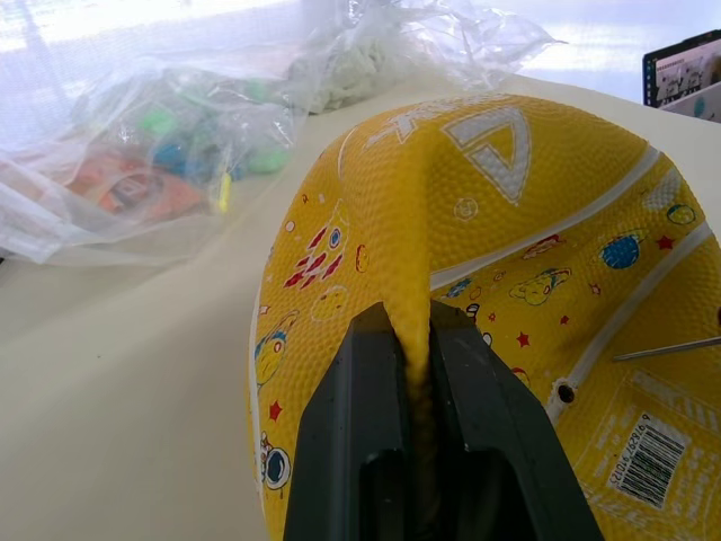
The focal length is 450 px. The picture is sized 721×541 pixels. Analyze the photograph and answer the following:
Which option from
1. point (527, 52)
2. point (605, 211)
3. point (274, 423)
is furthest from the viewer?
point (527, 52)

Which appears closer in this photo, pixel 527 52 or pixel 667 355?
pixel 667 355

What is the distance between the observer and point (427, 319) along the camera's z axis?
0.251 feet

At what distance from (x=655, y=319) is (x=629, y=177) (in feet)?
0.160

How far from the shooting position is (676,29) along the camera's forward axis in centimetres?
83.2

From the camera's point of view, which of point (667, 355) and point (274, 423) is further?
point (667, 355)

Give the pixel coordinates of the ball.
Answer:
(495,258)

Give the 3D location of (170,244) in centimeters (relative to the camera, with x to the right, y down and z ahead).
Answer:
(-12.9, -1.7, 30.0)

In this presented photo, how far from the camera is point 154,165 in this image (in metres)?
0.357

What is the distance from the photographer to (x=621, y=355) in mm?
150

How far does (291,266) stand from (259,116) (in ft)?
0.972

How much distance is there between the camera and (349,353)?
72 mm

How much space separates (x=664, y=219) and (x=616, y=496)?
89mm

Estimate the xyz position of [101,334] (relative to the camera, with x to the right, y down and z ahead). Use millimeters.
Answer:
(-152, 38, 258)

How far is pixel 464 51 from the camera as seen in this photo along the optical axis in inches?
21.05

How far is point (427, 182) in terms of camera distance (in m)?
0.092

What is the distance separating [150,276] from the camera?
294 mm

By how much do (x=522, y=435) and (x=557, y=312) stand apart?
97 mm
